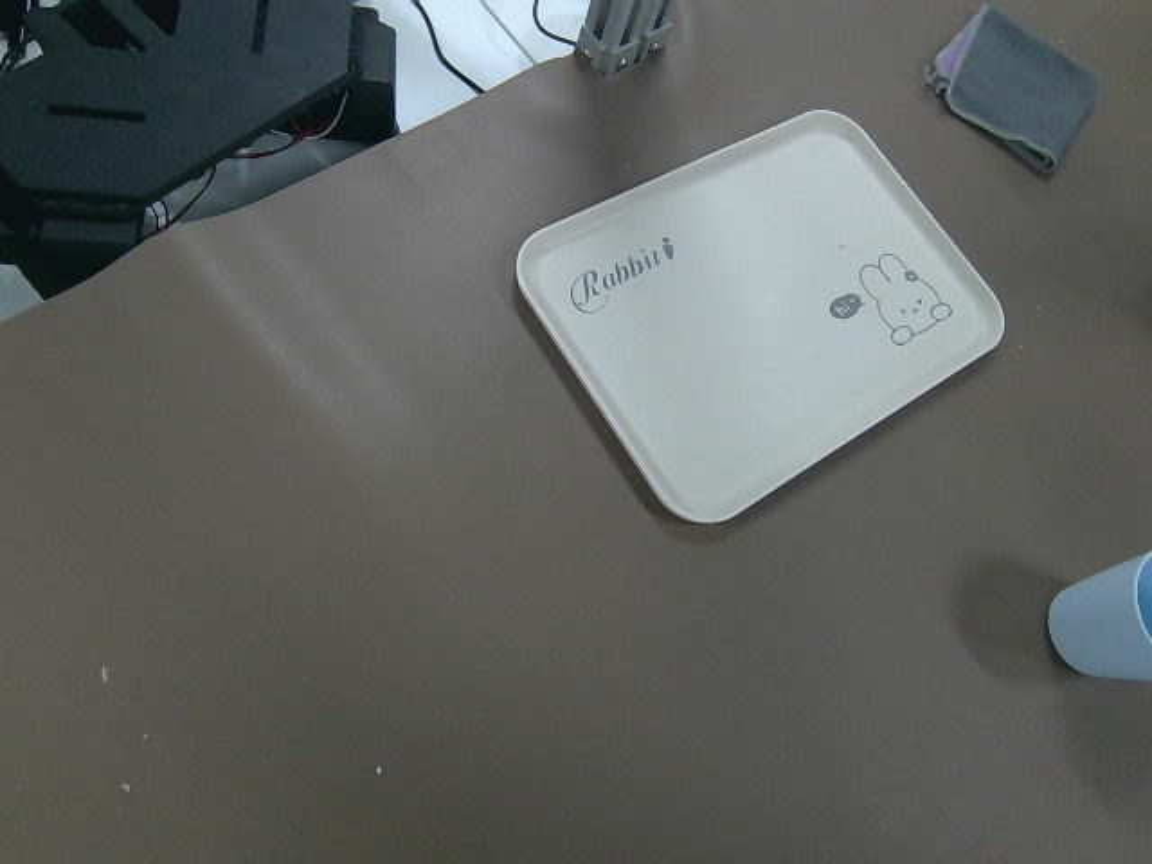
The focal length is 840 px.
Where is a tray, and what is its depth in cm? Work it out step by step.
Pixel: (753, 305)
Endpoints: (678, 170), (851, 437)
Size in the image = √((851 - 678)² + (437 - 170)²) = 318 px
True size ≈ 22.2 cm
Depth = focal length × true size / size in the image = 840 × 22.2 / 318 = 58.6 cm
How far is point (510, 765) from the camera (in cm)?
43.6
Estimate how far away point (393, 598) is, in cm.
45.4
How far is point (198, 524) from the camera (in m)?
0.446
